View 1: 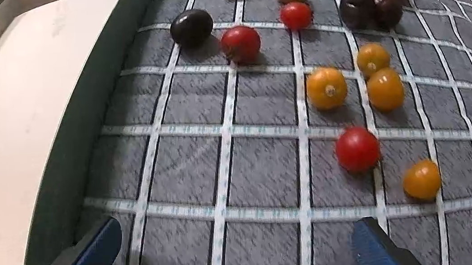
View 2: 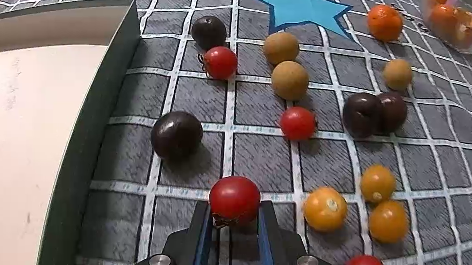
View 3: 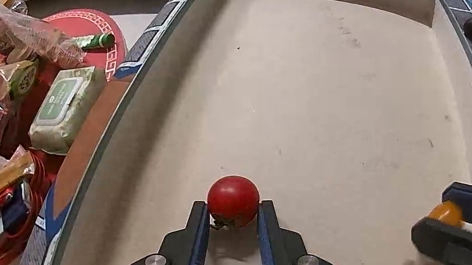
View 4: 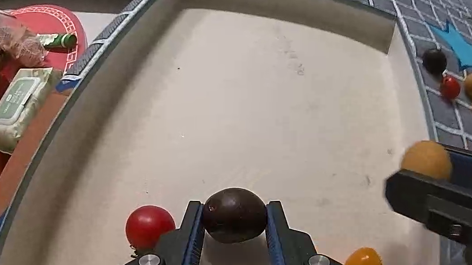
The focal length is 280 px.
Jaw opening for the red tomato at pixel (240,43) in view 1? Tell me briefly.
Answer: Approximately 0.024 m.
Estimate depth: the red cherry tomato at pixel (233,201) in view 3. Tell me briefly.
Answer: Maybe 0.114 m.
